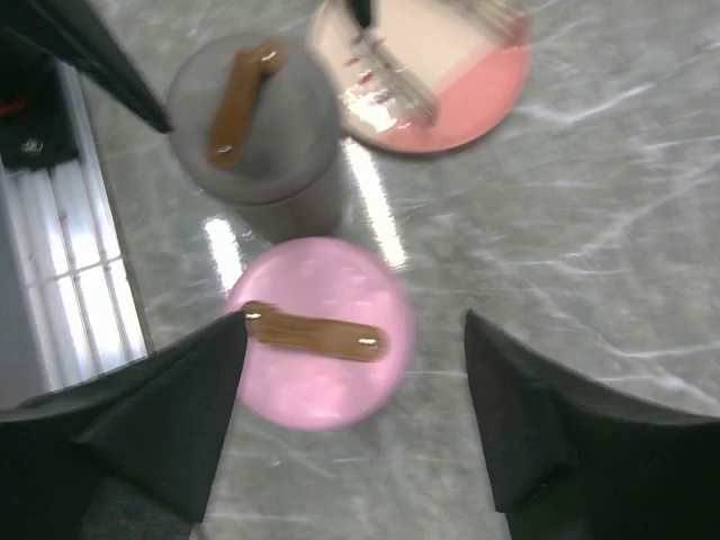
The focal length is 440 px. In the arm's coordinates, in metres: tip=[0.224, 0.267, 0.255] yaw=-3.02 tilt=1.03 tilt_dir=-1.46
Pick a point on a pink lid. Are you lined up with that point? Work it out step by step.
Pink lid: pixel (322, 332)
Where the gripper would land if it went straight down: (358, 327)
Offset right in the image: about -0.018 m
Offset up in the image: about -0.003 m
Image right, in the arm's axes = (cos(yaw), sin(yaw)) = (cos(-3.02), sin(-3.02)) = (-0.993, -0.121)
Image up, in the arm's axes = (-sin(yaw), cos(yaw)) = (0.121, -0.993)
Move = offset right * image right + offset up * image up = -0.018 * (-0.993, -0.121) + (-0.003) * (0.121, -0.993) = (0.018, 0.005) m
Target = tip + move = (0.224, 0.267) + (0.018, 0.005) = (0.242, 0.272) m
Length of the move = sqrt(0.018^2 + 0.005^2) = 0.019 m
Lined up (within 0.02 m)? 0.019 < 0.02, so yes
